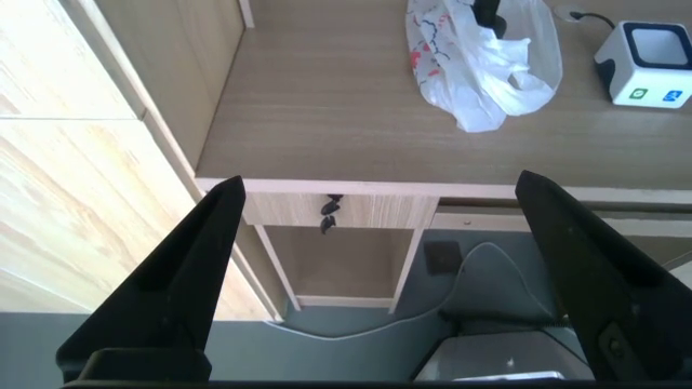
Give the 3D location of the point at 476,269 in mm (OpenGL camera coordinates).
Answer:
(402, -209, -1096)

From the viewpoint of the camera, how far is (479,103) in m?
0.45

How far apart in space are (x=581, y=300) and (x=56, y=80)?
387 mm

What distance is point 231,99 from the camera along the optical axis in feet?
1.68

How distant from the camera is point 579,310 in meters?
0.10

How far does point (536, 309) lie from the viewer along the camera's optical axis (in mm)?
1029

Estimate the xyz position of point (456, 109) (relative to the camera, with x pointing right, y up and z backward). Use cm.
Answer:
(14.4, 11.9, -45.8)

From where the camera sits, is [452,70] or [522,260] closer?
[452,70]

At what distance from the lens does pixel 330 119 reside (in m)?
0.49

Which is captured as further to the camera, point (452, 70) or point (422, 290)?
point (422, 290)

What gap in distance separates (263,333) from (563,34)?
0.98 metres

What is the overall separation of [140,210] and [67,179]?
0.09 meters

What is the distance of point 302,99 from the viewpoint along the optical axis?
20.09 inches

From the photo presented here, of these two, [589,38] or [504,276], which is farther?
[504,276]

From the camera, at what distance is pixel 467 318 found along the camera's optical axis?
101.8cm

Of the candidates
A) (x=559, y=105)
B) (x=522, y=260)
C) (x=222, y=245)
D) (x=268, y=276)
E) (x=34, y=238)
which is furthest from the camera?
(x=522, y=260)

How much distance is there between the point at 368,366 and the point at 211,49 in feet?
2.76

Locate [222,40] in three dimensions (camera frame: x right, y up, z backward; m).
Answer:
(-0.179, 0.235, -0.515)

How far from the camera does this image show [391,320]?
3.338 ft

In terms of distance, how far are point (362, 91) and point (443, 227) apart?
0.783 ft

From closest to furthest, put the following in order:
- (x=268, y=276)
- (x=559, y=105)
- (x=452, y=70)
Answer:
(x=452, y=70) → (x=559, y=105) → (x=268, y=276)

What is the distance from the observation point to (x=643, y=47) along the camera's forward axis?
488 millimetres

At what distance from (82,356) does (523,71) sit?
446mm
